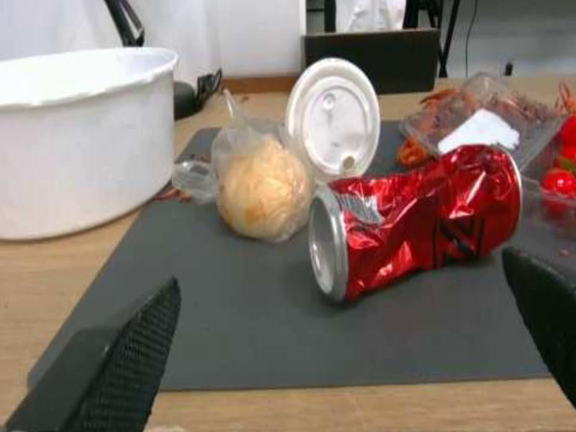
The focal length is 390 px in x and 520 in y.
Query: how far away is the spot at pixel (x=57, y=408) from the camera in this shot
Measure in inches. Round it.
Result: ~3 inches
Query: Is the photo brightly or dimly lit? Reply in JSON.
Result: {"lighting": "bright"}
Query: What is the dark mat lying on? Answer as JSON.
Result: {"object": "dark mat", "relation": "on", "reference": "wooden table"}
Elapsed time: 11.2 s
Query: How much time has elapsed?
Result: The elapsed time is 11.2 s.
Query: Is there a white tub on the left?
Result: Yes, there is a white tub on the left.
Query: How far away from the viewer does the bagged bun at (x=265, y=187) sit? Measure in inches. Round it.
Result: ~12 inches
